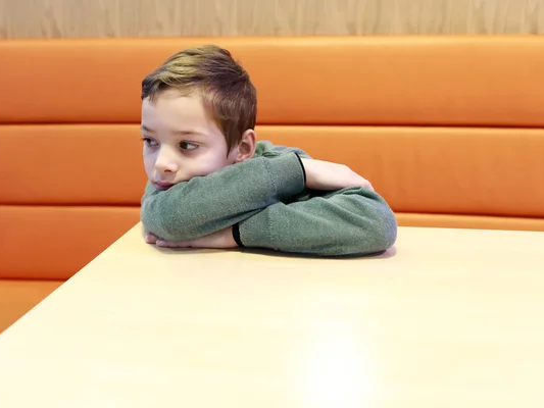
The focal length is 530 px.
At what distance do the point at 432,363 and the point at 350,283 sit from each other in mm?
204

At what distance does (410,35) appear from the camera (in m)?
1.25

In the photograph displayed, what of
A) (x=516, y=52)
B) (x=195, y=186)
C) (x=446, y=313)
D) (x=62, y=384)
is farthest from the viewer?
(x=516, y=52)

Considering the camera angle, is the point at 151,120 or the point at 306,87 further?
the point at 306,87

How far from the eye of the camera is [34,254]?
1.38 m

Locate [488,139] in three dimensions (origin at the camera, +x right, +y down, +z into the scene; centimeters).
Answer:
(49, -15, 120)

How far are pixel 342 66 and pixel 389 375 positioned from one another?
90 centimetres

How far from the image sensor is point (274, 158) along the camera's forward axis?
0.79m

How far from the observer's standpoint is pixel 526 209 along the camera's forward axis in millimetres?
1219

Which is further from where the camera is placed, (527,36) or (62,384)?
(527,36)

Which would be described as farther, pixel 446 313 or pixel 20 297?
pixel 20 297

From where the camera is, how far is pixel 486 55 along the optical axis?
1.17 metres

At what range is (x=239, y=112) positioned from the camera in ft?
2.71

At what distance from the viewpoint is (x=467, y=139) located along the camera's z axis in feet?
3.95

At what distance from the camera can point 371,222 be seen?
74 centimetres

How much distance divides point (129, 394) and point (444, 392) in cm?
25

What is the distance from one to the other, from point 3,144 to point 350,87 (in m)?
0.87

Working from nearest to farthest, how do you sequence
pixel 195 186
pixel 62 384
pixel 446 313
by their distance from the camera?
1. pixel 62 384
2. pixel 446 313
3. pixel 195 186

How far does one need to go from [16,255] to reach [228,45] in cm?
77

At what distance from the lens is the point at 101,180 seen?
1319 mm

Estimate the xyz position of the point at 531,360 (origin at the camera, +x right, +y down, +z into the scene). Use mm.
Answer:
(231, 139, 467)

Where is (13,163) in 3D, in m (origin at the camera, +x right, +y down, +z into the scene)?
(-0.65, -0.10, 1.34)

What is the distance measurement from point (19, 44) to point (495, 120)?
1147mm
